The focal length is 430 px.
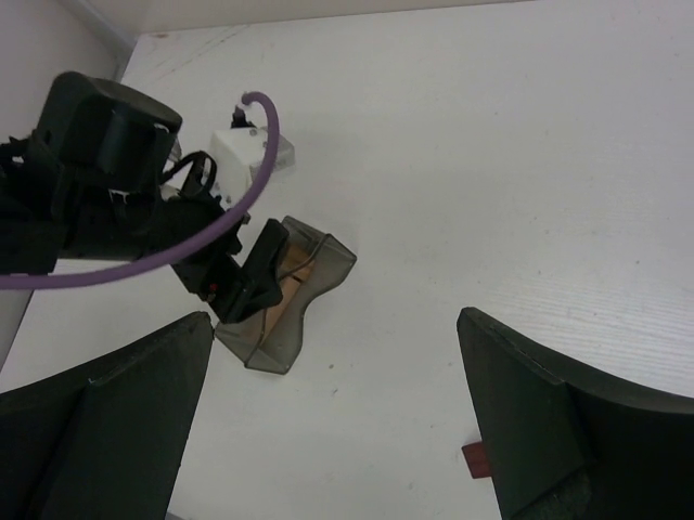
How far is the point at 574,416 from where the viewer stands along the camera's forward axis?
0.072 m

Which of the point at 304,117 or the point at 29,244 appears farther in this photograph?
the point at 304,117

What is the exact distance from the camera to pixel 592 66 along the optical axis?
473mm

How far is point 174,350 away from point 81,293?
2.066ft

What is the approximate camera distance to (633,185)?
423 millimetres

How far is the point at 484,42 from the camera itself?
530 millimetres

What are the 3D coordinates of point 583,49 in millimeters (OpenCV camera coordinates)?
(268, -244, 483)

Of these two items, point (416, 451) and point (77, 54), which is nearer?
point (416, 451)

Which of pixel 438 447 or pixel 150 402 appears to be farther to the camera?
pixel 438 447

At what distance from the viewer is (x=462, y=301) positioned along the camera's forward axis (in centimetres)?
44.7

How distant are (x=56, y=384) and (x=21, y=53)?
86.2 cm

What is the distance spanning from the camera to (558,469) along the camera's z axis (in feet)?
0.255

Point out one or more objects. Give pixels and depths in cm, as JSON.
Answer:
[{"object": "table", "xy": [334, 320], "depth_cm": 48.9}]

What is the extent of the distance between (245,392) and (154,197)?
11.07 inches

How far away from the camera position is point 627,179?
0.427 metres

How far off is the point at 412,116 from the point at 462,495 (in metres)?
0.424

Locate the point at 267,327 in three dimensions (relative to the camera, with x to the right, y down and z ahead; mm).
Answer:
(-94, 74, 491)

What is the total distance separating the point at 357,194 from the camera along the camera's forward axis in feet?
1.731
